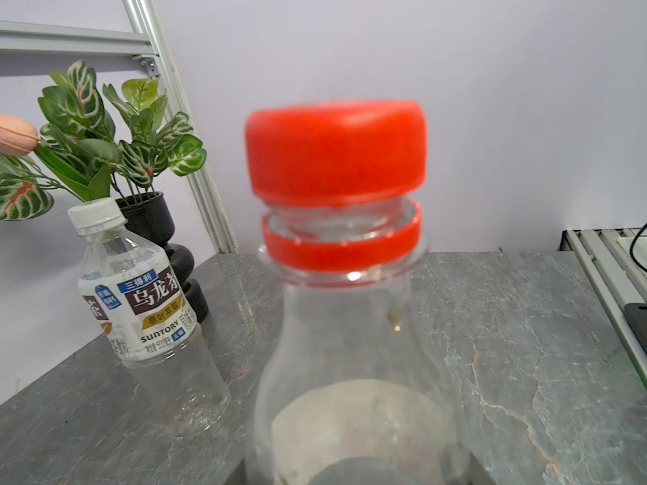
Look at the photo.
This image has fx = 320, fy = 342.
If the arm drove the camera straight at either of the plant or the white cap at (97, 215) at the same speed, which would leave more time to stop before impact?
The plant

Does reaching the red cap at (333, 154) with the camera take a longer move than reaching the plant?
No

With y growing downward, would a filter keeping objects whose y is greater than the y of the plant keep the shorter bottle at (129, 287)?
Yes

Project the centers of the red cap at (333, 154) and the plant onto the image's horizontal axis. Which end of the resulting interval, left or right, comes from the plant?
Left

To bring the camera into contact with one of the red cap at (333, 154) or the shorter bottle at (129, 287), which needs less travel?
The red cap

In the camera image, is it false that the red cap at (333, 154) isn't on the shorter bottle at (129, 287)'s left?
No

